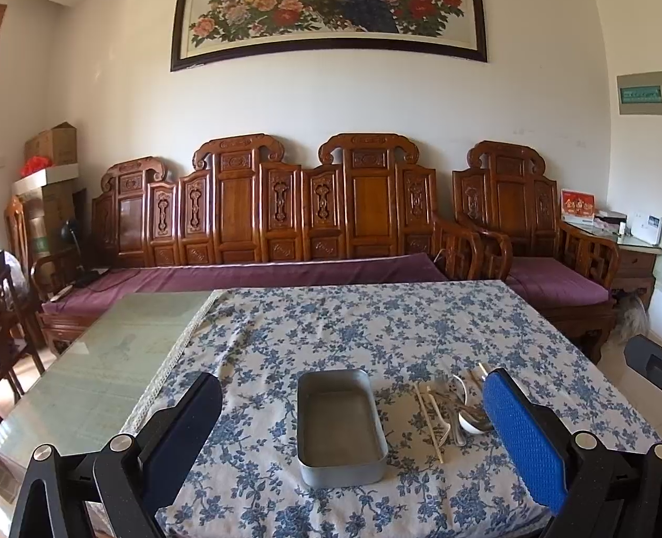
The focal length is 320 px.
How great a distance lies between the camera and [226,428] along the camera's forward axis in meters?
0.482

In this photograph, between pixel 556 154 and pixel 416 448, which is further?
pixel 556 154

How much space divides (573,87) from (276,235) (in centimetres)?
214.5

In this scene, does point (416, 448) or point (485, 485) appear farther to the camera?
point (416, 448)

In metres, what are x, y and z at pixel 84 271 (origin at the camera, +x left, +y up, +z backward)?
(1.490, 0.002, -1.530)

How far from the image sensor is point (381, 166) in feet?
5.329

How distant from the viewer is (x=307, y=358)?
68.3cm

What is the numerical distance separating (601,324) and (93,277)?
2.735 metres

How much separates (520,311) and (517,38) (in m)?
1.751

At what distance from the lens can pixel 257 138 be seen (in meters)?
1.606

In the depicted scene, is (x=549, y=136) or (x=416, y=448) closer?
(x=416, y=448)

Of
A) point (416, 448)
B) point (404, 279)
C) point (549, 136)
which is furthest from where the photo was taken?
point (549, 136)

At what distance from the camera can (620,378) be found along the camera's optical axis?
1106mm

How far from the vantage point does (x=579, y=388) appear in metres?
0.485

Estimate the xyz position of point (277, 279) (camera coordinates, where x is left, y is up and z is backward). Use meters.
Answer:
(0.238, -0.045, -1.429)

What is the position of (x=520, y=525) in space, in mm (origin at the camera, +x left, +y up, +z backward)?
(-259, -358, -283)

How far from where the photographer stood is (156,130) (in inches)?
63.45

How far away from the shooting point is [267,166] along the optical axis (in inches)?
64.55

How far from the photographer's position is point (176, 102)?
156.2 cm

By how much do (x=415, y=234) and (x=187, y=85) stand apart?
1.573 meters

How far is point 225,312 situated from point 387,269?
0.829 meters

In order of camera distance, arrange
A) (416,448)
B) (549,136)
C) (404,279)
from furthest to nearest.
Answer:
1. (549,136)
2. (404,279)
3. (416,448)

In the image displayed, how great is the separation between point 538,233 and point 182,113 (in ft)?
7.201
